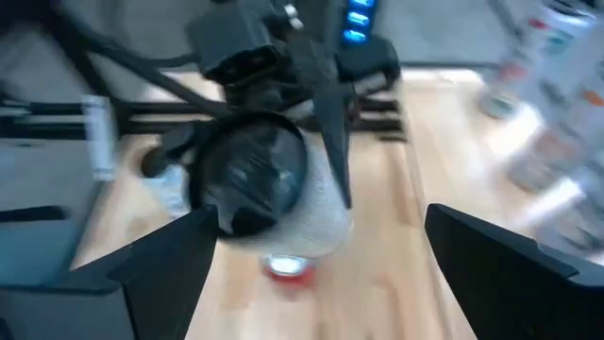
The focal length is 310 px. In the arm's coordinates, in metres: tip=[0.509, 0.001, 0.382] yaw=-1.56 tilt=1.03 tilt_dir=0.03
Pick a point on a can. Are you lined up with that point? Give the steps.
Can: at (562, 20)
Going straight down, the gripper lands: below the image
Offset right in the image ≈ 0.262 m
Offset up in the image ≈ 0.264 m
Image right, in the arm's axes = (cos(yaw), sin(yaw)) = (cos(-1.56), sin(-1.56)) = (0.011, -1.000)
Image up, in the arm's axes = (-sin(yaw), cos(yaw)) = (1.000, 0.011)
Move = offset right · image right + offset up · image up = 0.262 · (0.011, -1.000) + 0.264 · (1.000, 0.011) = (0.267, -0.259) m
Goal = tip + move = (0.509, 0.001) + (0.267, -0.259) = (0.776, -0.258) m
Length of the move = √(0.267² + (-0.259)²) = 0.372 m
Lined up (within 0.02 m)? 0.372 ≥ 0.02, so no
